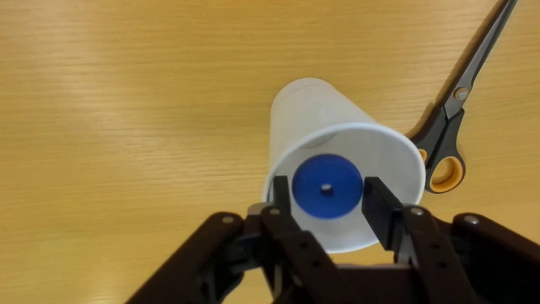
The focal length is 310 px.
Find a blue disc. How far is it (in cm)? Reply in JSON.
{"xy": [320, 171], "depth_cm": 16.7}
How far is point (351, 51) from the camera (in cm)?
23.3
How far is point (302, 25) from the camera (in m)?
0.220
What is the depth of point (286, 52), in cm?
22.9
